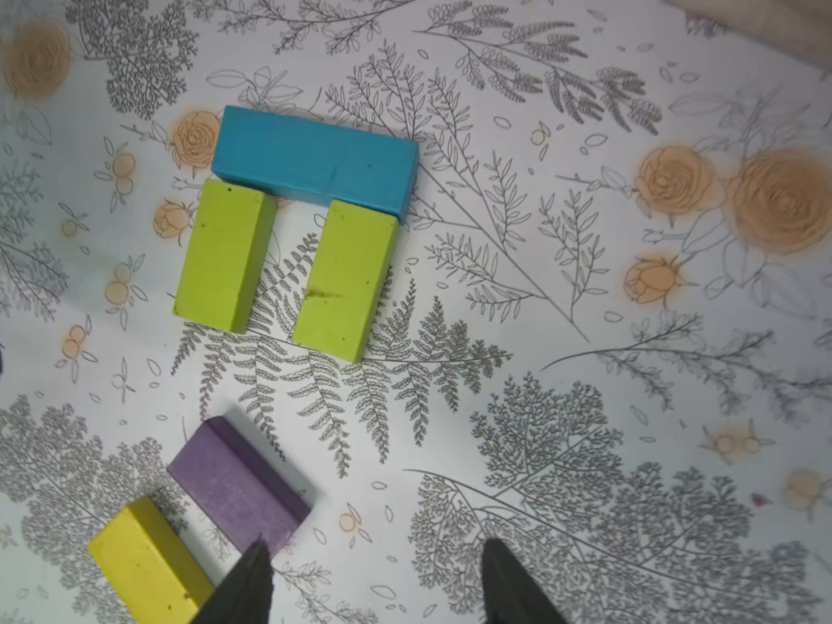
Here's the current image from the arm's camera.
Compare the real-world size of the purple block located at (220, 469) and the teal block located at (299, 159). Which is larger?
Probably the teal block.
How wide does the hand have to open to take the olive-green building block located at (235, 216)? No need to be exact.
The olive-green building block located at (235, 216): about 34 mm.
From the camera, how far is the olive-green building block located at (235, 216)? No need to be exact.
I'd estimate 170 mm.
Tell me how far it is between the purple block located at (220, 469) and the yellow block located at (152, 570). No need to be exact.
Roughly 54 mm in a straight line.
